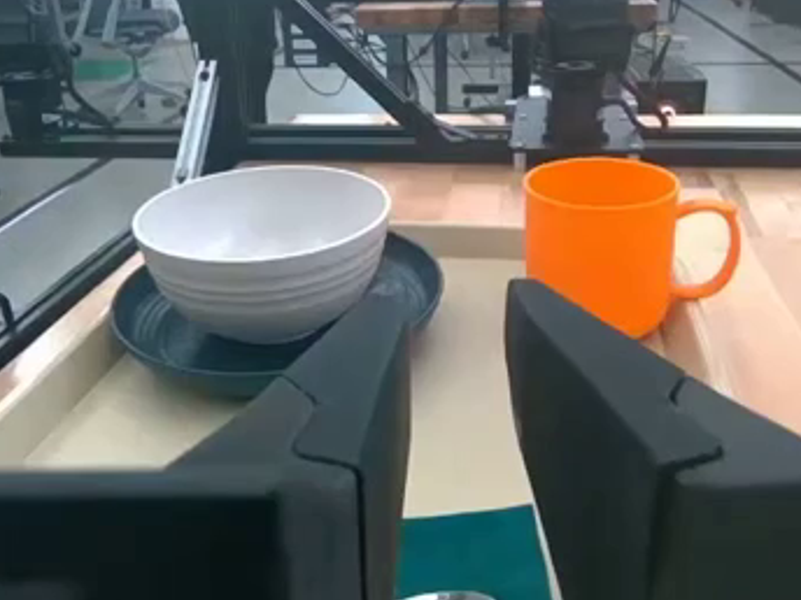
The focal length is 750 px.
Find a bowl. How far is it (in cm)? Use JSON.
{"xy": [259, 236], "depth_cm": 50.4}
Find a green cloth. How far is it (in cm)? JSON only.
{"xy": [471, 552], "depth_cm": 29.0}
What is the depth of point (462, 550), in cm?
29.2
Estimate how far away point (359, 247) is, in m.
0.409
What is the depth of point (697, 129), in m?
0.793
